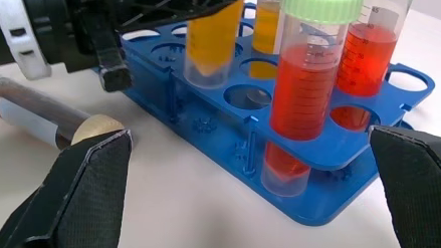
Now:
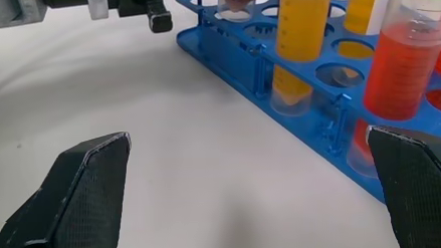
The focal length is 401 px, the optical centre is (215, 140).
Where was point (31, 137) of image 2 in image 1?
out of view
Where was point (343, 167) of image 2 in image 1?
[257, 188]
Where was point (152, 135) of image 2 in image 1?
hidden
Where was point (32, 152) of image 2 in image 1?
out of view
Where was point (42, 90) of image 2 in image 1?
out of view
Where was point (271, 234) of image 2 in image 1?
out of view
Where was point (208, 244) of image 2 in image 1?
out of view
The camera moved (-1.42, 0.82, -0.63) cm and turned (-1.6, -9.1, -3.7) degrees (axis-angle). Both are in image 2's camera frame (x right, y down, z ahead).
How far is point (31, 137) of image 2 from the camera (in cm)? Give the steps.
In image 1: out of view, so can't triangulate
Depth by eye ≈ 25.7 cm
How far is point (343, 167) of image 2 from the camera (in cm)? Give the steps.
In image 1: (257, 188)
Lens distortion: small
Corrected for the turn = (257, 188) rotated by (1.6, 9.1, 3.7) degrees = (320, 183)
Disparity in x = 320 − 343 = -23 px
Pixels from centre = 320 − 215 = 105 px
Depth = (focal length × move right − pixels from centre × move ahead) / disparity = (401 × (-1.42) − 105 × (-0.63)) / (-23) = (-569.42 − (-66.15)) / (-23) = -503.27 / (-23) = 21.9 cm
